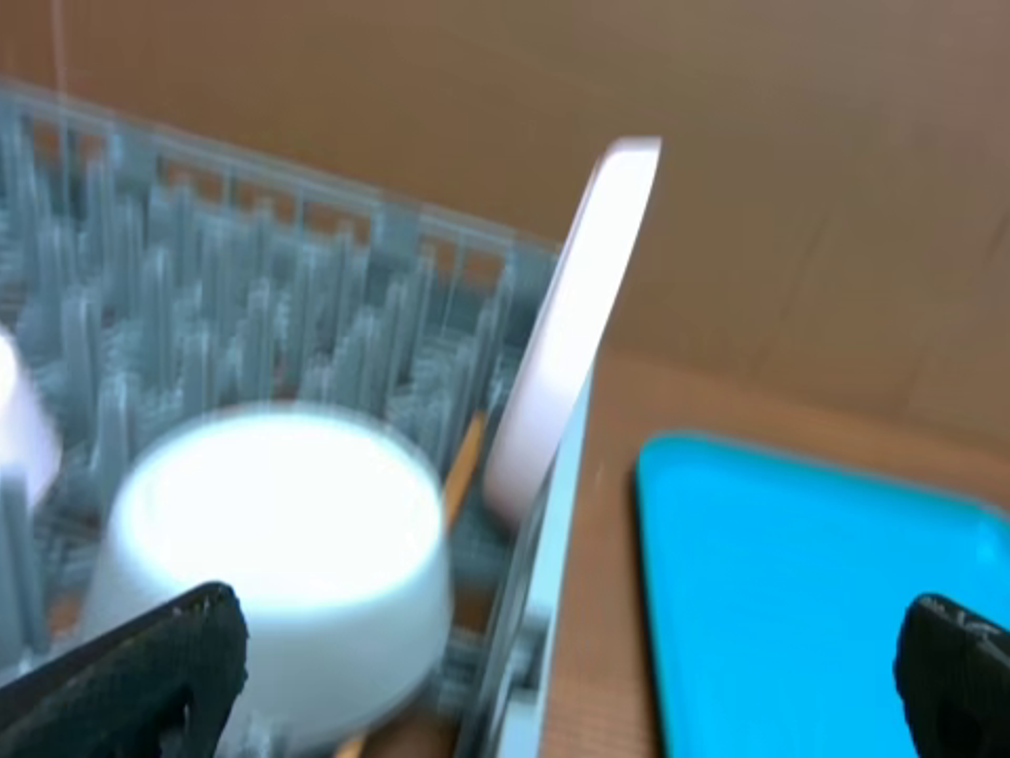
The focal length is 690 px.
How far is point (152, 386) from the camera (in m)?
0.37
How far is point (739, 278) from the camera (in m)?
0.60
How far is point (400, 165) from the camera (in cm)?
57.0
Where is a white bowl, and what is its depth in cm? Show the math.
Pixel: (280, 502)
Opposite edges: (121, 493), (447, 635)
Apparent size = √((447 − 121)² + (635 − 493)²) = 356 px
True size ≈ 10.9 cm
Depth = focal length × true size ÷ apparent size = 690 × 10.9 ÷ 356 = 21.1 cm
